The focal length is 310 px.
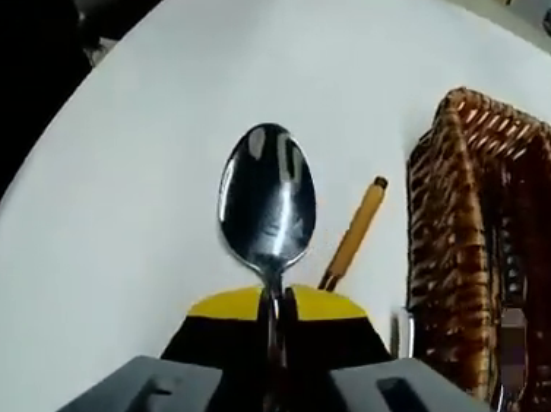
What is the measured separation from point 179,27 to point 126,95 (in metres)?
0.089

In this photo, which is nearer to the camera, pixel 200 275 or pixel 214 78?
pixel 200 275

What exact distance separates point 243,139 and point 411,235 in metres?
0.101

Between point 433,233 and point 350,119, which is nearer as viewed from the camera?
point 433,233

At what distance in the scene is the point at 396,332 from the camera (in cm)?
12.9

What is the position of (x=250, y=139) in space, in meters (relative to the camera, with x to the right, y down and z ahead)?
(-0.012, -0.033, 0.150)

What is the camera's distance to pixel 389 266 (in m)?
0.144

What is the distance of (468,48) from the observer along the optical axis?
27.0 cm

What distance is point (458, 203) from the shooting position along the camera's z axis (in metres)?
0.112

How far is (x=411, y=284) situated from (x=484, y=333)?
59 mm

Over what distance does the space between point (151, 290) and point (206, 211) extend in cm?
4.6

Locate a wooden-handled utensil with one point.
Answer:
[355,233]

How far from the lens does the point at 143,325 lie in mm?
113

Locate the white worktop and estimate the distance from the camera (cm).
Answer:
(155, 103), 17.0 cm

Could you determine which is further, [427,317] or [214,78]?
[214,78]

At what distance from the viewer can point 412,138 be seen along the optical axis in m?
0.189

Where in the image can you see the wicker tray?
(535, 291)

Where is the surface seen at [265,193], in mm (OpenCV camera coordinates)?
(-4, -6, 137)

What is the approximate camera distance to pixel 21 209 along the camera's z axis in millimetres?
123

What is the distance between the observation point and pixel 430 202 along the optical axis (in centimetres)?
13.9
